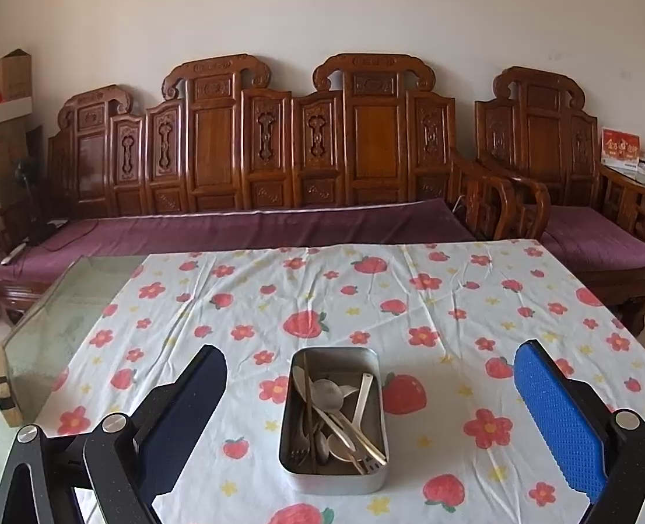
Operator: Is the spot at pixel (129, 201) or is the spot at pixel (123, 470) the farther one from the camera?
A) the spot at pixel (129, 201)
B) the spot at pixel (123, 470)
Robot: A
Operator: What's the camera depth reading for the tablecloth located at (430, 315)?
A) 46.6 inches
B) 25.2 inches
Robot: B
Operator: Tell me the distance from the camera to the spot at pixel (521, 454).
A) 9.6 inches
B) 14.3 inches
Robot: B
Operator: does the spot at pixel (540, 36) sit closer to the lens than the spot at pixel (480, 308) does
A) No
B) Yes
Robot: A
